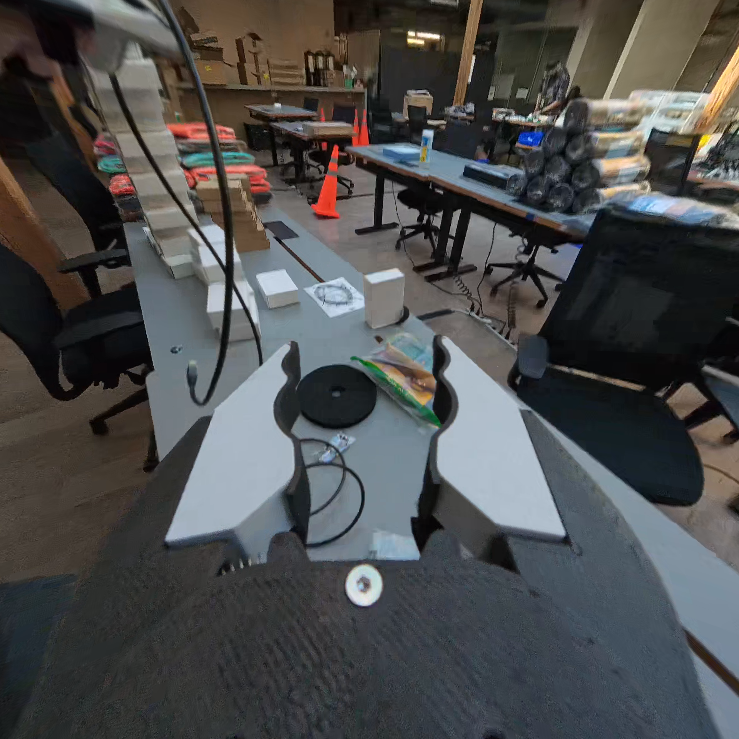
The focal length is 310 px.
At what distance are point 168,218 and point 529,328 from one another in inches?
87.45

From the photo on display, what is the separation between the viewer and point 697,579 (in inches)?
19.36

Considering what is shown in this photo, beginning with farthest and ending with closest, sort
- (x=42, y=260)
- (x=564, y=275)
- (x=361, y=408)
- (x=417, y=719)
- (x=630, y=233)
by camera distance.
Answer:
(x=564, y=275)
(x=42, y=260)
(x=630, y=233)
(x=361, y=408)
(x=417, y=719)

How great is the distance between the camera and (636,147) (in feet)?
5.283

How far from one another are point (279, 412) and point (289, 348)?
39 mm

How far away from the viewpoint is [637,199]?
1303 mm

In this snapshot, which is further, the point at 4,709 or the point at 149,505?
the point at 4,709

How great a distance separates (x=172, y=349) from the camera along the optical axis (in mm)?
858

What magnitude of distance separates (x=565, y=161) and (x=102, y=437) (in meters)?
2.641

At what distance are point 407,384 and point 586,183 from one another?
1.563 meters

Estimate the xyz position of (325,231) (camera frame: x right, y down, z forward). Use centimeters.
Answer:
(-49.4, -154.1, 347.2)

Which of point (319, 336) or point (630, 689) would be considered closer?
point (630, 689)

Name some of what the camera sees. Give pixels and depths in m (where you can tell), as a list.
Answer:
- flat black disc (337,393): 0.742 m
- coiled wire (335,295)
- small shiny wrapper (340,443): 0.644 m

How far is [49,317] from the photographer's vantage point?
3.544 feet

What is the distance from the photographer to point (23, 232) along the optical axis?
1.506 m

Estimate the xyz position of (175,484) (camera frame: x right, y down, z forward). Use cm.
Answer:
(-4.4, 2.6, 7.1)

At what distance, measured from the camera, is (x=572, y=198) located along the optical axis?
61.99 inches

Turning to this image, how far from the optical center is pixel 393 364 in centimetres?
75.6
